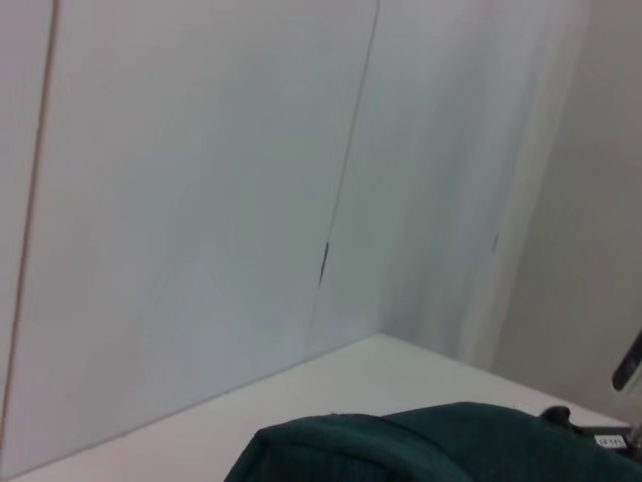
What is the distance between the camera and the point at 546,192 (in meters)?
1.54

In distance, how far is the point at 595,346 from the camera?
150.2 cm

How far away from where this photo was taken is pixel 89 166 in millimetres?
390

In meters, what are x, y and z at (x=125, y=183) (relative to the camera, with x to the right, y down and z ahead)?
(-0.128, -0.041, 0.417)

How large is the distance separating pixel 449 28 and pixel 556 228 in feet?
2.92

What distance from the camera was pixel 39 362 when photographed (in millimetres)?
401

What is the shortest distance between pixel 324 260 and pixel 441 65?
0.32 metres

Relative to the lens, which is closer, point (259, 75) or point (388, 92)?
point (259, 75)

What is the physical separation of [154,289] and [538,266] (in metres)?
1.29

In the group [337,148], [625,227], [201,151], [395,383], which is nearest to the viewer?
[201,151]

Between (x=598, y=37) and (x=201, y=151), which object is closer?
(x=201, y=151)

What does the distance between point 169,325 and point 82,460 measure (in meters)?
0.12

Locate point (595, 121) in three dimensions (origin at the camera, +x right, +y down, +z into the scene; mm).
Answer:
(672, -294, 1478)

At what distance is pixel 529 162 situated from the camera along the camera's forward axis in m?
1.34

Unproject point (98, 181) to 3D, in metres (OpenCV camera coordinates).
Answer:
(-0.140, -0.041, 0.398)

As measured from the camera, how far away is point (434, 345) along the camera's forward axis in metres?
1.14

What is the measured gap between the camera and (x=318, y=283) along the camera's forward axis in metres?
0.69

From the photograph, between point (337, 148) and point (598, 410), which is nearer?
point (337, 148)

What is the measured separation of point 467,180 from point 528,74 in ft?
0.92

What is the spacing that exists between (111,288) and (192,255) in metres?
0.08

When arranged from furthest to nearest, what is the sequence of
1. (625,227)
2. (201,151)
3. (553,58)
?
(625,227) > (553,58) > (201,151)

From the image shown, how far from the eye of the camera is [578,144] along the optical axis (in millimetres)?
1499

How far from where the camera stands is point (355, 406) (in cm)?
65.8
